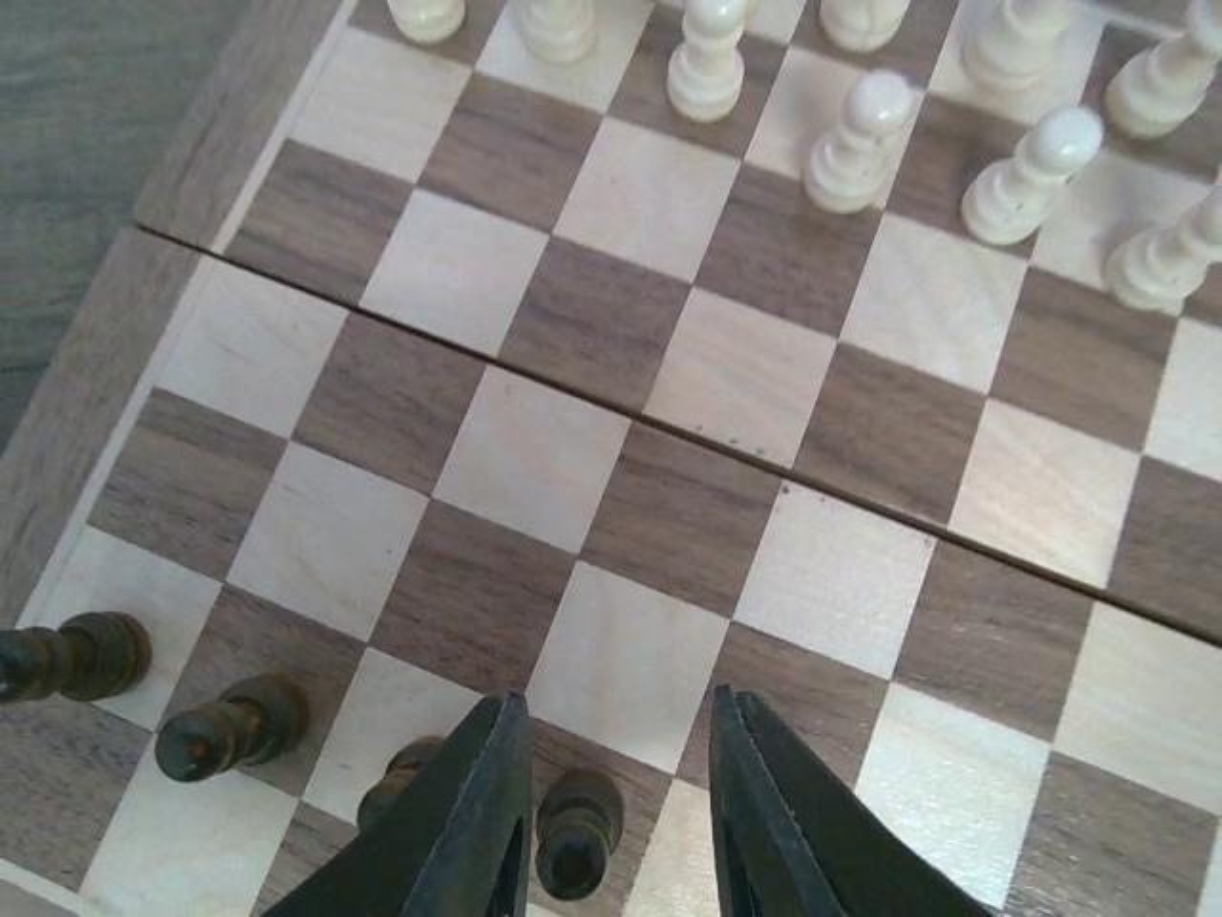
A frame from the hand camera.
### What's the span of the dark pawn @ (256,721) along its longest direction, in mm? Answer in JSON.
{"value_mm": 27}

### how wide the dark pawn @ (256,721) is, in mm? Answer in JSON.
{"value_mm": 11}

